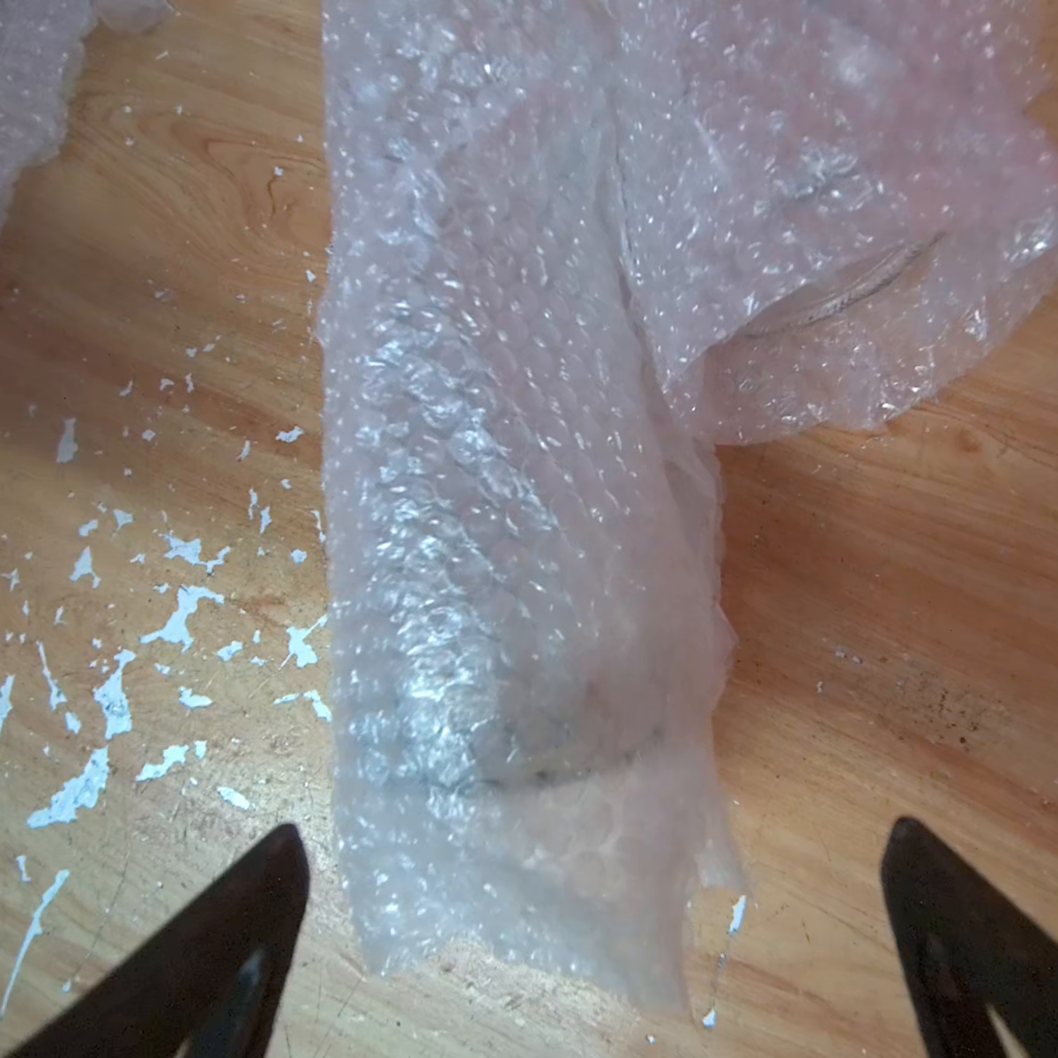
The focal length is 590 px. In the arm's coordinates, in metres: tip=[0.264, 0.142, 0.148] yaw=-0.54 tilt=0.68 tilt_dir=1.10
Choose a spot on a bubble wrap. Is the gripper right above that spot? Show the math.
Bubble wrap: at (696, 226)
Going straight down, the gripper lands at: (613, 796)
Gap right in the picture ≈ 0.022 m
Gap up in the picture ≈ 0.133 m
Picture right, in the arm's axes = (cos(yaw), sin(yaw)) = (cos(-0.54), sin(-0.54)) = (0.858, -0.514)
Picture up, in the arm's axes = (-sin(yaw), cos(yaw)) = (0.514, 0.858)
Move = gap right × picture right + gap up × picture up = 0.022 × (0.858, -0.514) + 0.133 × (0.514, 0.858) = (0.087, 0.103) m
Target = tip + move = (0.264, 0.142) + (0.087, 0.103) = (0.351, 0.245) m
Distance to move = √(0.087² + 0.103²) = 0.135 m
Lined up (within 0.02 m)? 0.135 ≥ 0.02, so no
